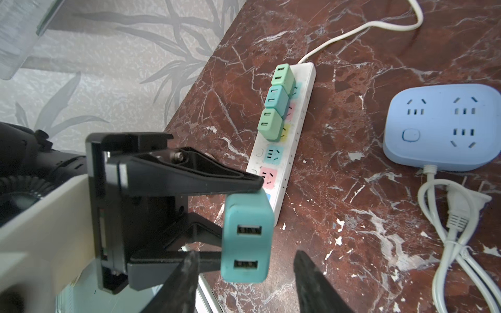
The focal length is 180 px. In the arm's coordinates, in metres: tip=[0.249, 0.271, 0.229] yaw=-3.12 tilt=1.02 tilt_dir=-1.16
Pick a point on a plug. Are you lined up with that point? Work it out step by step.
Plug: at (248, 235)
Spot straight below the gripper: (241, 258)
Gap right in the image: about 0.008 m
Gap up in the image: about 0.010 m
Image right, in the arm's axes = (cos(yaw), sin(yaw)) = (cos(-3.12), sin(-3.12)) = (-1.000, -0.022)
Image up, in the arm's axes = (-sin(yaw), cos(yaw)) = (0.022, -1.000)
Move = gap right * image right + gap up * image up = 0.008 * (-1.000, -0.022) + 0.010 * (0.022, -1.000) = (-0.008, -0.010) m
New position = tip + move = (0.249, 0.271) + (-0.008, -0.010) = (0.241, 0.261) m
Distance to move = sqrt((-0.008)^2 + (-0.010)^2) = 0.013 m
Lined up (within 0.02 m)? 0.013 < 0.02, so yes
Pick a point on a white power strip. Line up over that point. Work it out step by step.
White power strip: at (298, 113)
Spot straight below the gripper: (241, 258)
Gap right in the image: about 0.007 m
Gap up in the image: about 0.211 m
Image right, in the arm's axes = (cos(yaw), sin(yaw)) = (cos(-3.12), sin(-3.12)) = (-1.000, -0.022)
Image up, in the arm's axes = (-sin(yaw), cos(yaw)) = (0.022, -1.000)
Move = gap right * image right + gap up * image up = 0.007 * (-1.000, -0.022) + 0.211 * (0.022, -1.000) = (-0.002, -0.211) m
New position = tip + move = (0.249, 0.271) + (-0.002, -0.211) = (0.247, 0.060) m
Distance to move = sqrt((-0.002)^2 + (-0.211)^2) = 0.211 m
Already lined up (within 0.02 m)? 0.211 >= 0.02, so no
